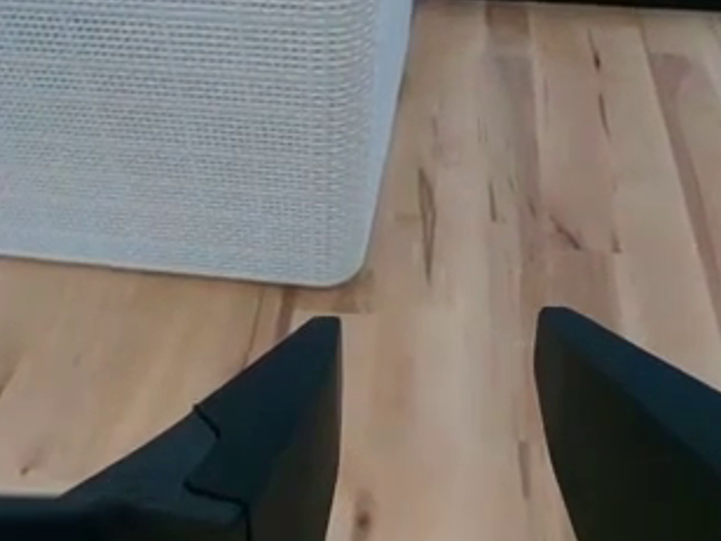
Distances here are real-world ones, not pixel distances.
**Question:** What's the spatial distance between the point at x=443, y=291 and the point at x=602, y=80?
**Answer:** 25 centimeters

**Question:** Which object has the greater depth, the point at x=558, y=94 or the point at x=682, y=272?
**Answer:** The point at x=558, y=94

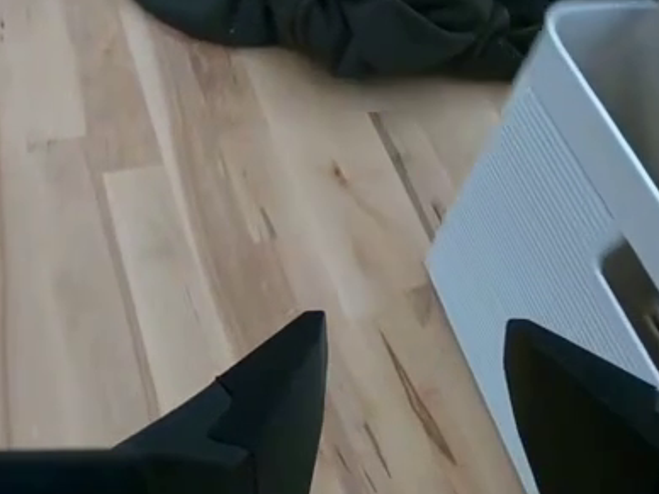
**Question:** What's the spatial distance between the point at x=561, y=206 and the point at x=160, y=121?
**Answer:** 31 centimeters

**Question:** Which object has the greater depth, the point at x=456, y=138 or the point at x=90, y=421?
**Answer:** The point at x=456, y=138

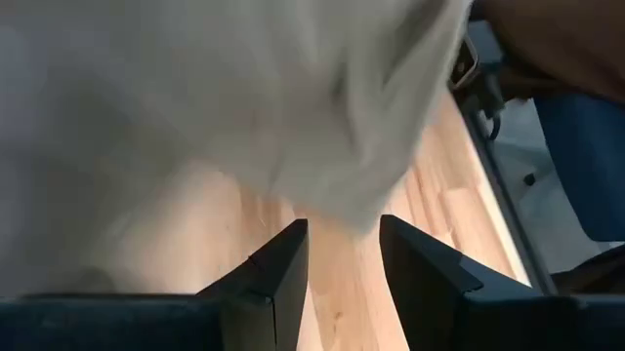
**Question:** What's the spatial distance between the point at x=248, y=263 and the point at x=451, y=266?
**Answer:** 4 centimeters

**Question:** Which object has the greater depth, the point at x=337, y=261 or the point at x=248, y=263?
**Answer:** The point at x=337, y=261

